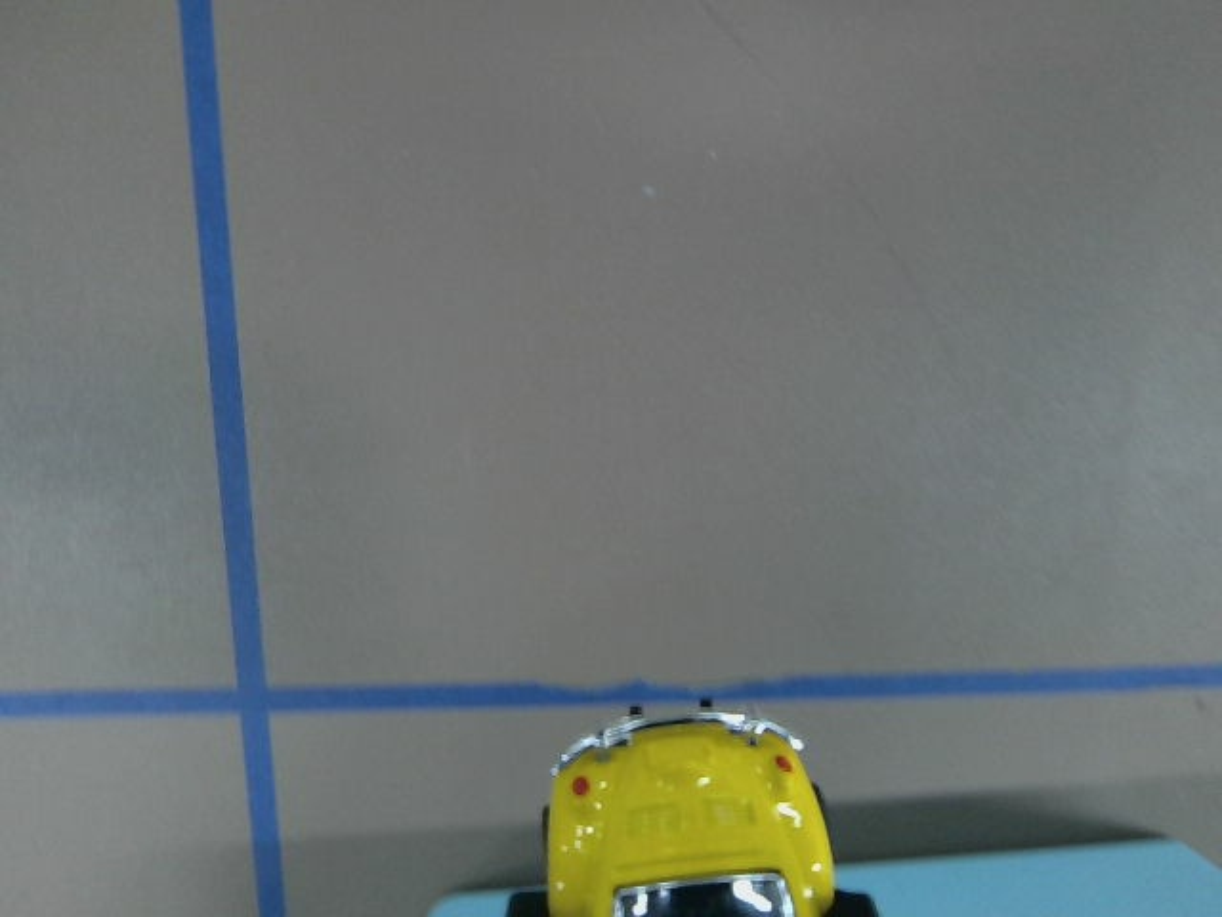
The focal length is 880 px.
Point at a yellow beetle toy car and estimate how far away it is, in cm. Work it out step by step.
Location: (680, 816)
Opposite edges: (547, 809), (820, 809)
Apparent size = 820 - 547 = 273 px
Real size: about 4.3 cm
Distance from the camera = focal length * real size / apparent size = 880 * 4.3 / 273 = 13.9 cm
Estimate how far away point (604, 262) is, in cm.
29.9
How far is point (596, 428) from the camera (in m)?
0.31
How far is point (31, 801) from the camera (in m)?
0.32
